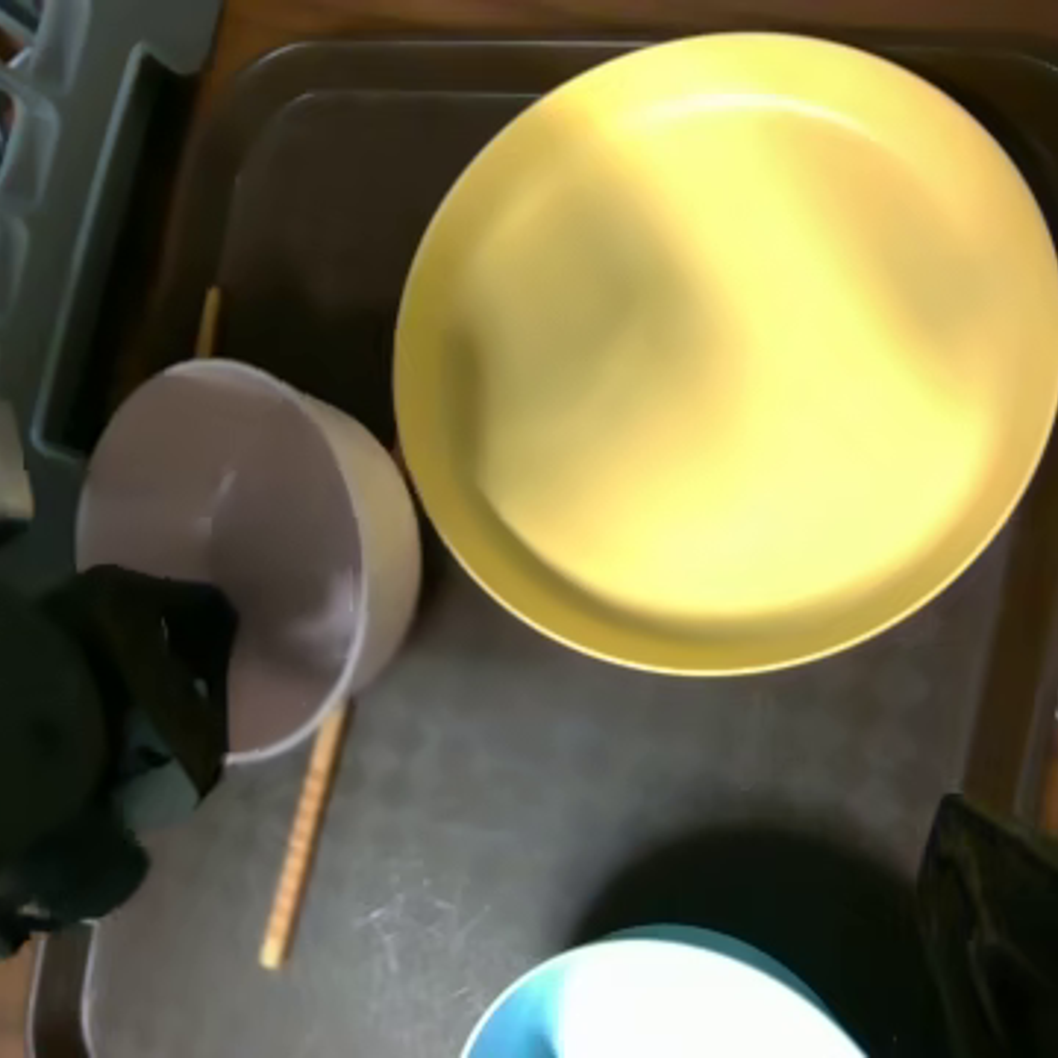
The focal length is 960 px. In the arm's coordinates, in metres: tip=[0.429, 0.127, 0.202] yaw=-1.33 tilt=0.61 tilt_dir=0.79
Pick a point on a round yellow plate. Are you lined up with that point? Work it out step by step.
Round yellow plate: at (727, 336)
Going straight down, the gripper lands at: (679, 695)
Gap right in the image ≈ 0.017 m
Gap up in the image ≈ 0.108 m
Image right, in the arm's axes = (cos(yaw), sin(yaw)) = (cos(-1.33), sin(-1.33)) = (0.238, -0.971)
Image up, in the arm's axes = (-sin(yaw), cos(yaw)) = (0.971, 0.238)
Move = gap right × image right + gap up × image up = 0.017 × (0.238, -0.971) + 0.108 × (0.971, 0.238) = (0.109, 0.009) m
New position = tip + move = (0.429, 0.127) + (0.109, 0.009) = (0.538, 0.136) m
Length of the move = √(0.109² + 0.009²) = 0.109 m
Lined up (within 0.02 m)? 0.109 ≥ 0.02, so no
